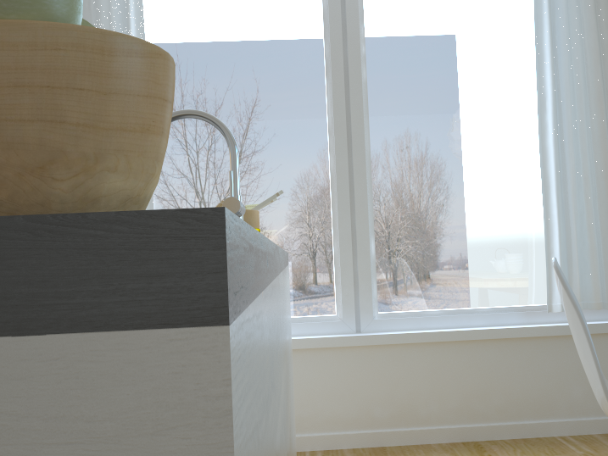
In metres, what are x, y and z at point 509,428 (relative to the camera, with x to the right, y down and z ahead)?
(1.00, 0.98, 3.65)

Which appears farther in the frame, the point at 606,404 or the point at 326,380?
the point at 326,380

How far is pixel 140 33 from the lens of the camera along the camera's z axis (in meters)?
3.69

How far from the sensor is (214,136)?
379cm

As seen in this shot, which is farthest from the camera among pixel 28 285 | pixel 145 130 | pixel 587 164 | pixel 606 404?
pixel 587 164

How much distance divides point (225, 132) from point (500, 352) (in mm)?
2856

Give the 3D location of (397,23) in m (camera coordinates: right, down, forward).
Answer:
(0.48, -1.05, 3.83)

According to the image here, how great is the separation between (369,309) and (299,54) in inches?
52.7

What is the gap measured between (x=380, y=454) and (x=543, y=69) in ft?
6.69

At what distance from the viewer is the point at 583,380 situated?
3669 mm

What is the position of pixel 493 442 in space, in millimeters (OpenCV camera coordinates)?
(916, 1036, 3613)

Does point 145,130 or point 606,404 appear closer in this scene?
point 145,130

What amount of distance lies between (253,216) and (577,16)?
7.38 feet

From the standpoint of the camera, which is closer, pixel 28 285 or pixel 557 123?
pixel 28 285

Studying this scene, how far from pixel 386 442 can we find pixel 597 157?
173 cm

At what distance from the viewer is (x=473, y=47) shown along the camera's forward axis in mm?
3823

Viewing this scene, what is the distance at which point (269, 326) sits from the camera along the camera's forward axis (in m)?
0.60

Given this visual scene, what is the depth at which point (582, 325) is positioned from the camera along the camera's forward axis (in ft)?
6.28

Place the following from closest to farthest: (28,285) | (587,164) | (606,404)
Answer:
(28,285) < (606,404) < (587,164)

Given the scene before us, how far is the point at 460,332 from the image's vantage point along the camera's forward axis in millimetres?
3624

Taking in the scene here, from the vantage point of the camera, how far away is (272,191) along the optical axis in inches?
149

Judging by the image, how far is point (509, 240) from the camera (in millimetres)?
3788

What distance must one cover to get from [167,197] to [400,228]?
1181mm
